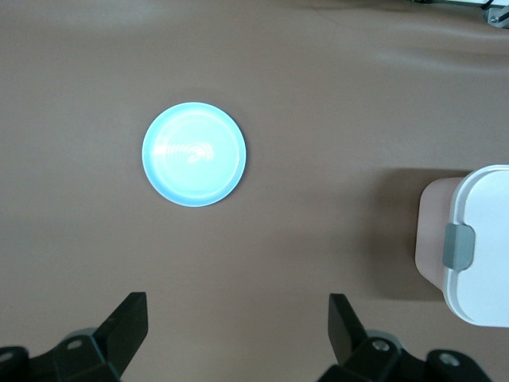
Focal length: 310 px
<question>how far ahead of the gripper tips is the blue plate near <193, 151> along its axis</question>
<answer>Approx. 41.0 centimeters.</answer>
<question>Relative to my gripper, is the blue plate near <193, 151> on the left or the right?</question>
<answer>Left.</answer>
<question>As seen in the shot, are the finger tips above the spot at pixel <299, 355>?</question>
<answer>Yes.</answer>
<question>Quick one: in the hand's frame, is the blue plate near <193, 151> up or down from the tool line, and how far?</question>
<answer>Up 10.5 centimeters.</answer>
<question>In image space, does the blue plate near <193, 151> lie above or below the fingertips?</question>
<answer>Above.</answer>
